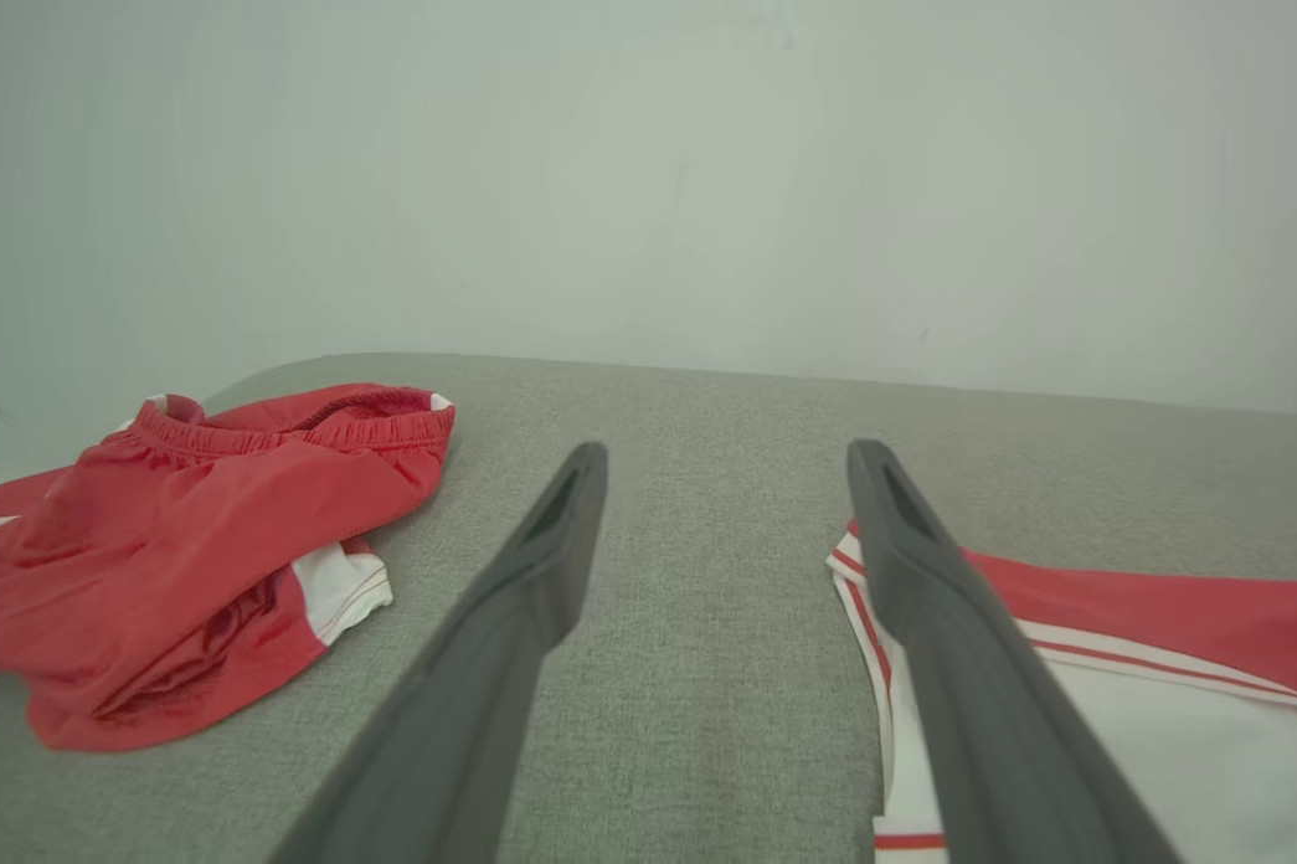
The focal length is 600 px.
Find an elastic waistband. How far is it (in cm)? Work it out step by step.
Position in the image: (175, 427)
Endpoints: (128, 428), (453, 415)
Size in pixels = sqrt((453 - 128)^2 + (428 - 415)^2) = 325 px
Real size: about 17.1 cm
Distance = focal length * real size / size in pixels = 600 * 17.1 / 325 = 31.6 cm
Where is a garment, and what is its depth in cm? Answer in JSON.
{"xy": [148, 576], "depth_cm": 21.6}
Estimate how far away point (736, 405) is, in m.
0.411
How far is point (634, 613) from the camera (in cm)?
24.4
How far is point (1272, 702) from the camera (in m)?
0.207
